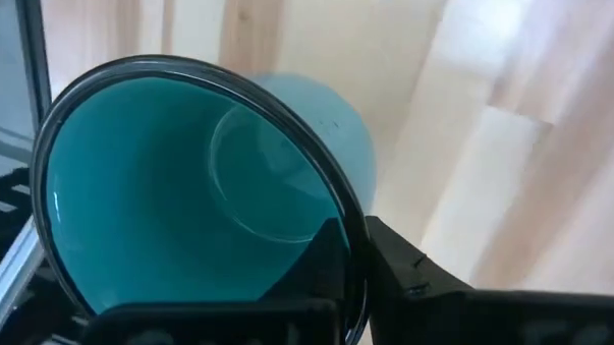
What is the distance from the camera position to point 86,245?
0.422ft

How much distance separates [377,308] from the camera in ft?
0.266

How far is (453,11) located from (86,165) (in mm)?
200

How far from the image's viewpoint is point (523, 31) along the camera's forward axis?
0.184m

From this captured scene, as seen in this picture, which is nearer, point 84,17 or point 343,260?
point 343,260

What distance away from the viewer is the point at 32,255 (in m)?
0.311

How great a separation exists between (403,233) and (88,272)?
19.5 cm

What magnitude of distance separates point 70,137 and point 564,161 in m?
0.258

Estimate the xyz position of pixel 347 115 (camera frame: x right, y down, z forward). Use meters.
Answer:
(0.027, -0.038, 0.221)

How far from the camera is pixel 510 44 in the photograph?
187 millimetres

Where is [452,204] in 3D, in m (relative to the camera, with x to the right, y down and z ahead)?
(0.102, 0.022, 0.228)

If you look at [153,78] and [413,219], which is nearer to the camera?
[153,78]

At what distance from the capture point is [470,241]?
23.5 centimetres

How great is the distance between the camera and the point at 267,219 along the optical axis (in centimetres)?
18.5

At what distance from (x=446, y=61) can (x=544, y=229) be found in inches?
5.25

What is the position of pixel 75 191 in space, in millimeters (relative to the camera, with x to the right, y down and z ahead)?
(-87, 7, 125)

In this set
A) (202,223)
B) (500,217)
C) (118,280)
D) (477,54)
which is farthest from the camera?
(500,217)

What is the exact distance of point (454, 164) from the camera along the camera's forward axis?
0.218m

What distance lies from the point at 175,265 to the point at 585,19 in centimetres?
24.8

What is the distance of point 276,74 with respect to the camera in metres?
0.223

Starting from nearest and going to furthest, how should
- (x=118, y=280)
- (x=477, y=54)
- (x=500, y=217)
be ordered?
(x=118, y=280)
(x=477, y=54)
(x=500, y=217)

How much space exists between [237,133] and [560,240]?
8.87 inches

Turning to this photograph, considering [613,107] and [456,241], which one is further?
[456,241]
